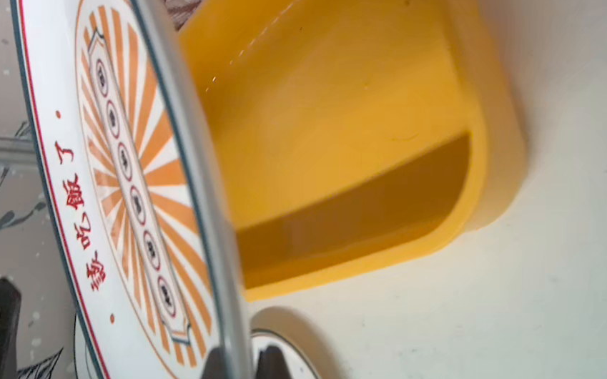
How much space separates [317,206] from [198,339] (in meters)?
0.273

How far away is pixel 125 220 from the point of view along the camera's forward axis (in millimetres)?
163

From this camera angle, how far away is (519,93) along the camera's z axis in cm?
28.4

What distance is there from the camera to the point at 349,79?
1.229ft

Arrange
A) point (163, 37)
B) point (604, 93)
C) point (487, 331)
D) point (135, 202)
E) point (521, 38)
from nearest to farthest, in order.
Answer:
1. point (163, 37)
2. point (135, 202)
3. point (604, 93)
4. point (521, 38)
5. point (487, 331)

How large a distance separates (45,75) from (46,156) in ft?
0.138

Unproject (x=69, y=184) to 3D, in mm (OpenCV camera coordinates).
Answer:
(-102, -2, 202)

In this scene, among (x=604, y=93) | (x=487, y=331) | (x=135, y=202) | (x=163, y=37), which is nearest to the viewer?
(x=163, y=37)

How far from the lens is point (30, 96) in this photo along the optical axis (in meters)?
0.198

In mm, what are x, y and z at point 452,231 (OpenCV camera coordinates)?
(66, 15, 236)

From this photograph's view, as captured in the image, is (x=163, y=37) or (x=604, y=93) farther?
(x=604, y=93)

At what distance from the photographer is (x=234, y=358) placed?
0.080 meters

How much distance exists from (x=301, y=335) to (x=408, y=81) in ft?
0.692

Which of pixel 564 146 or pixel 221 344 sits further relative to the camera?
pixel 564 146

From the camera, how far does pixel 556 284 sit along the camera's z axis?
10.83 inches

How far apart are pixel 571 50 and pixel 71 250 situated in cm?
26.7

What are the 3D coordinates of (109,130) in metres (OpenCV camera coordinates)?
(-0.065, -0.018, 0.154)

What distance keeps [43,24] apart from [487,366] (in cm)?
28.2

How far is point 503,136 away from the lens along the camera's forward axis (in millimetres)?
244

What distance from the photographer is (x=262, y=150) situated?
18.01 inches

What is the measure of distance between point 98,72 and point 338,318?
0.287 metres

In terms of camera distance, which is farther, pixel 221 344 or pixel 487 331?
pixel 487 331

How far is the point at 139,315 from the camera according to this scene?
17.2 cm
